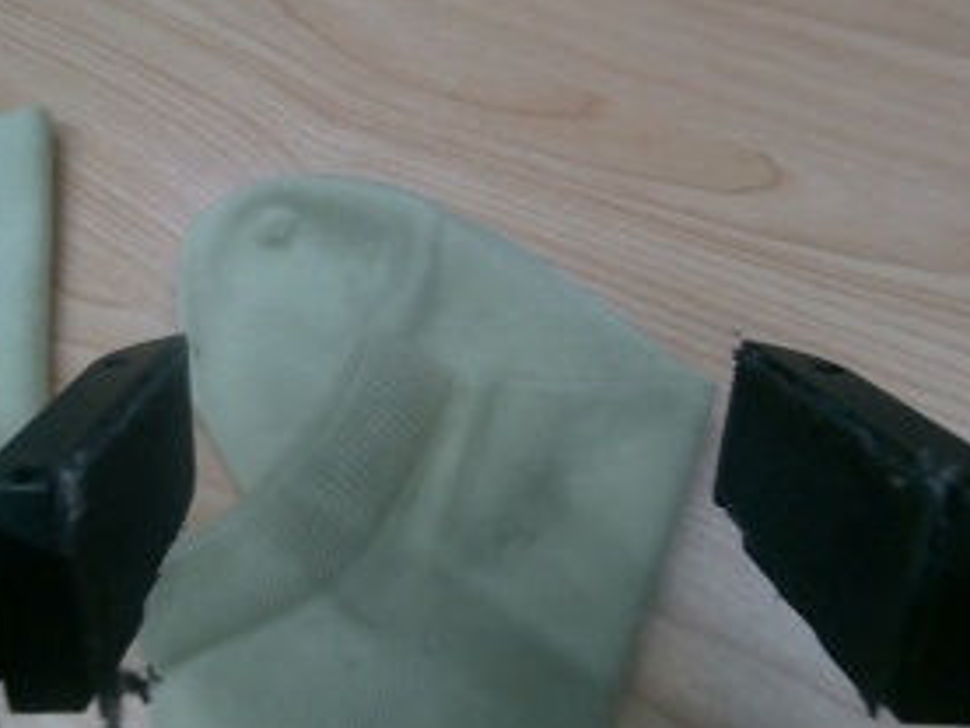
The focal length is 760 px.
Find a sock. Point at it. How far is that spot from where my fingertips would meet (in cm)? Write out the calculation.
Where the fingertips would meet: at (440, 397), depth ~ 11.2 cm
Sock: at (449, 418), depth ~ 14.4 cm
Forward = object depth - fingertip depth = 14.4 - 11.2 = 3.2 cm
Right of the fingertips ~ 0.4 cm
Down from the fingertips ~ 0.6 cm
Straight-line distance = sqrt(forward**2 + right**2 + down**2) = sqrt(3.2**2 + 0.4**2 + 0.6**2) = 3.3 cm
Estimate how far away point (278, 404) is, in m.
0.15
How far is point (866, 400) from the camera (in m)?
0.08
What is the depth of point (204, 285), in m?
0.16
